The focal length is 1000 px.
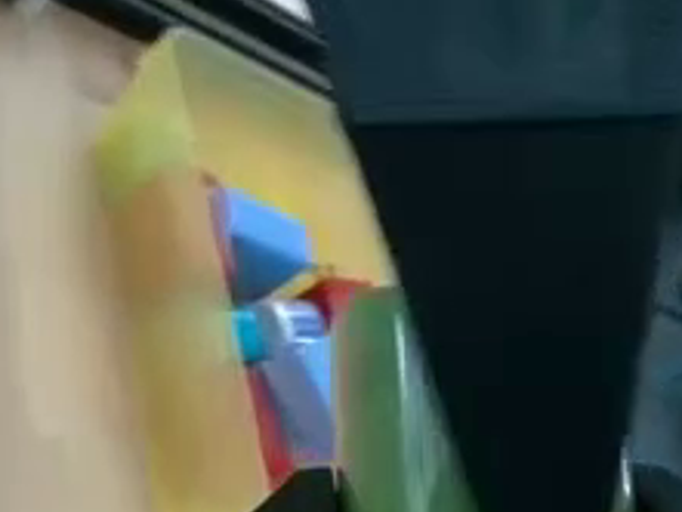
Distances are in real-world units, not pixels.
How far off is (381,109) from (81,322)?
1.206 feet

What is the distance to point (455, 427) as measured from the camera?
0.08m

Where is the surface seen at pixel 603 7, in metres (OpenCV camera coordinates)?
(0.021, -0.020, 0.081)

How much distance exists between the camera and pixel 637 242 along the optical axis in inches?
3.21

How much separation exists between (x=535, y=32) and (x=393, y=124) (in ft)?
0.04

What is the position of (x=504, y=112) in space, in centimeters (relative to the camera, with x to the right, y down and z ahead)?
(1.4, -1.2, 8.3)

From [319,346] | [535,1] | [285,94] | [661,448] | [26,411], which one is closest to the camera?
[535,1]

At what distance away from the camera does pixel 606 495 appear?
0.08m

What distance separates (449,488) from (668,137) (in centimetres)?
3.7

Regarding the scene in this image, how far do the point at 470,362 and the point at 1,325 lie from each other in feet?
1.14

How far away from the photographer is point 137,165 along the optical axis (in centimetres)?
46.5

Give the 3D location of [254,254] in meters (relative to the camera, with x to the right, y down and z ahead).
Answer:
(-0.040, 0.000, 0.484)

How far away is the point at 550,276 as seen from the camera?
0.271 feet

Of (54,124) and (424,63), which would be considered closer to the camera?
(424,63)

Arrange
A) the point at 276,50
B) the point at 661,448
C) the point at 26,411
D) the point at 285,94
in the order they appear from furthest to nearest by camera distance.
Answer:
1. the point at 661,448
2. the point at 276,50
3. the point at 285,94
4. the point at 26,411

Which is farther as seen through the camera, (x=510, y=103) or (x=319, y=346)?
(x=319, y=346)

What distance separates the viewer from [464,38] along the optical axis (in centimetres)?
8.3

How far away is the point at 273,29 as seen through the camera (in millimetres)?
673

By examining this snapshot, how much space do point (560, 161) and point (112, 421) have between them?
359 mm

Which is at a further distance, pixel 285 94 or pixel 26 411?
pixel 285 94

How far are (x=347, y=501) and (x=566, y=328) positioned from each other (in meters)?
0.03

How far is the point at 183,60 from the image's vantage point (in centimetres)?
48.2

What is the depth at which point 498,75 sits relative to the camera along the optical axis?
8.3 centimetres
